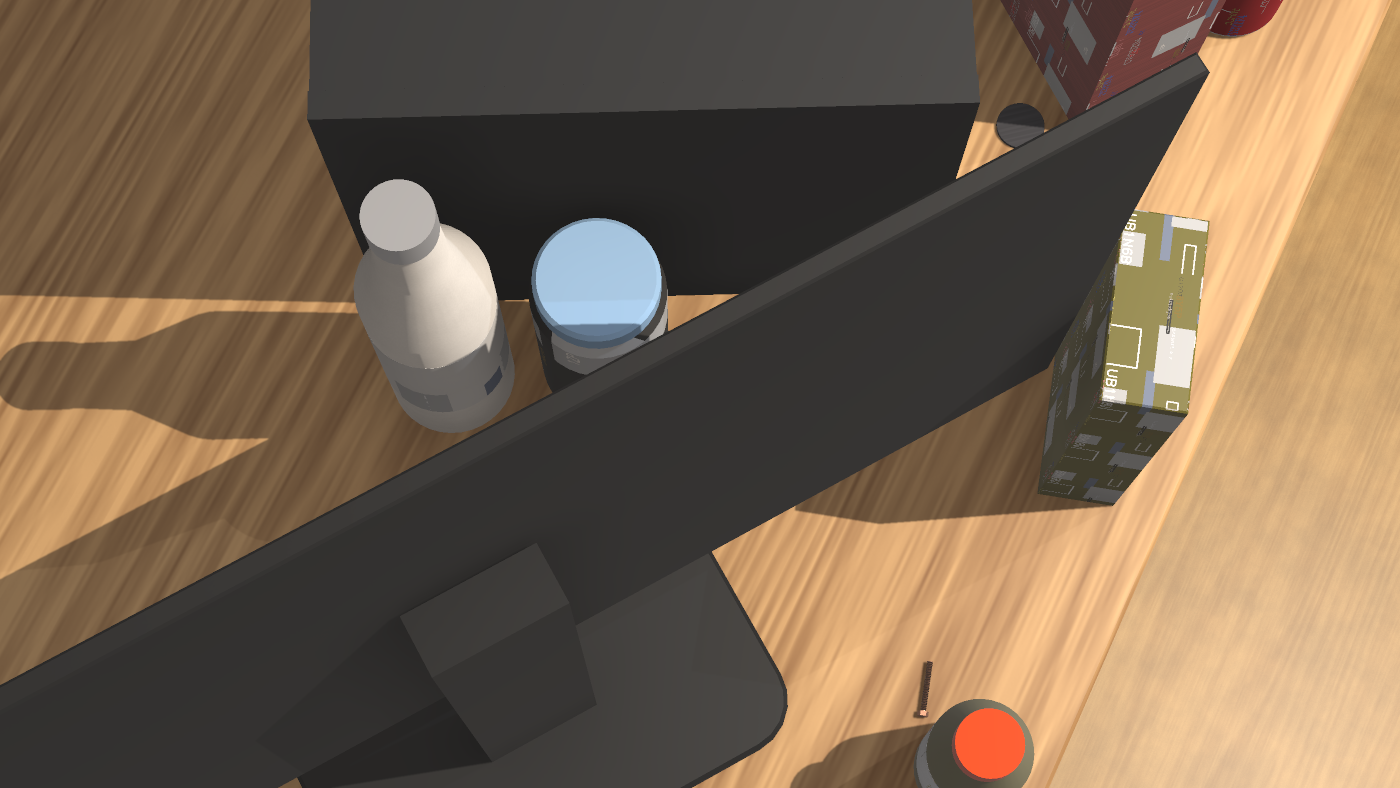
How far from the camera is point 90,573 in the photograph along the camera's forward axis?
1.120 meters

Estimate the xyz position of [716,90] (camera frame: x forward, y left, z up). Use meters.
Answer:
(0.927, -0.007, 0.120)

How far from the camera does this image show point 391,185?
3.044ft

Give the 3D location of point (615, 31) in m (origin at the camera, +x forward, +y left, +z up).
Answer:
(0.934, 0.034, 0.144)

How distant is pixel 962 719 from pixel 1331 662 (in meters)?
1.099

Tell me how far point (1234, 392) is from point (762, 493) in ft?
3.911

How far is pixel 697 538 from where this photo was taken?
1003 mm

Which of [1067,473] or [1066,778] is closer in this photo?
[1067,473]

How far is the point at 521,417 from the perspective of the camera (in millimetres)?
709

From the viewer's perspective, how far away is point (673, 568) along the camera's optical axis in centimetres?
103.7

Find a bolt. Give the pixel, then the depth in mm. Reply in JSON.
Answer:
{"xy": [925, 691], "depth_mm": 1105}

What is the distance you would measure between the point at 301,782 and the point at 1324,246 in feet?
4.332

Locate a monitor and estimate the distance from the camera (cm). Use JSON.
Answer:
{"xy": [601, 521], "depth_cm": 87.3}

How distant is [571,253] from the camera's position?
3.354 feet

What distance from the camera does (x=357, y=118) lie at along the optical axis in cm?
92.4

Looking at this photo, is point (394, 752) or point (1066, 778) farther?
point (1066, 778)

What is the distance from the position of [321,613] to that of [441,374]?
0.276 m

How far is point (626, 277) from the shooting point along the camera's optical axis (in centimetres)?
102.0

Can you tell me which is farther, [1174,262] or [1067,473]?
[1067,473]
